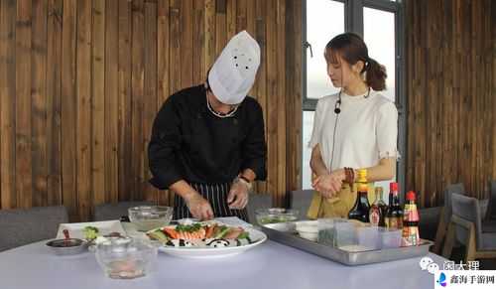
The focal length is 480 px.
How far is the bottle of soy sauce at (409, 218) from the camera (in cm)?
153.4
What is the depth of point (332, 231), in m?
1.507
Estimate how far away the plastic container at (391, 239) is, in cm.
144.1
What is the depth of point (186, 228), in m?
1.614
